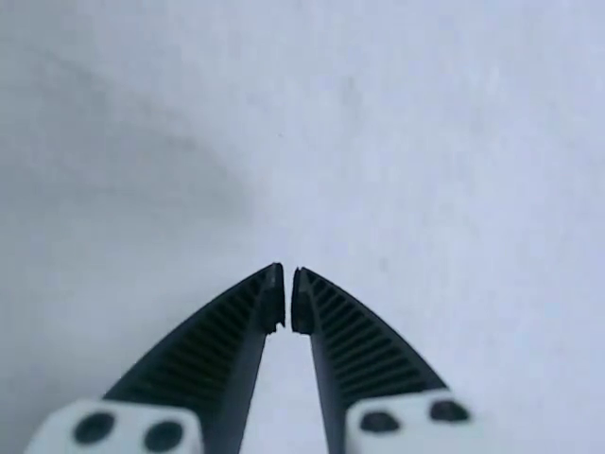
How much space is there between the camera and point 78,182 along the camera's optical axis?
150mm

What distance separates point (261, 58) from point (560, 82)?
0.337 feet

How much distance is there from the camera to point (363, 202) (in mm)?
154

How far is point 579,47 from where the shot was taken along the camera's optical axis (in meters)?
0.145

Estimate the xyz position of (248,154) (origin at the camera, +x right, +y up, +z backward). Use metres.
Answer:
(-0.023, 0.026, -0.149)

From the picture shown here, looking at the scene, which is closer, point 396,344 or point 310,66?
point 396,344

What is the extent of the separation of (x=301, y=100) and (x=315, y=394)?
0.113m

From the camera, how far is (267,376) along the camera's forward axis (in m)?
0.169

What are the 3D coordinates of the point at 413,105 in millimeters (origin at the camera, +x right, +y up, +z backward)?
(35, 42, -147)

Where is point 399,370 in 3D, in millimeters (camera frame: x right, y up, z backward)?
(18, -30, -90)

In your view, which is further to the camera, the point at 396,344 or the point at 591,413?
the point at 591,413

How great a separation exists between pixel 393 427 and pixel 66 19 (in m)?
0.154

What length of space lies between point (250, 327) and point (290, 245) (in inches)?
2.19

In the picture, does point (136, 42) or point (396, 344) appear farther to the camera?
point (136, 42)

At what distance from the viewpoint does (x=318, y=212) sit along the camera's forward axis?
154 millimetres

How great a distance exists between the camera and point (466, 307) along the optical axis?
163mm

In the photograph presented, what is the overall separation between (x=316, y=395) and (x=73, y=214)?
0.114 m

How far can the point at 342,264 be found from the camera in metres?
0.159

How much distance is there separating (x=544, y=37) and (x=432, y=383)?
124 millimetres

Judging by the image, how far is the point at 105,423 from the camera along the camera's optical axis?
0.242ft

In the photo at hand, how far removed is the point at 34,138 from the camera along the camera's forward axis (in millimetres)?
146
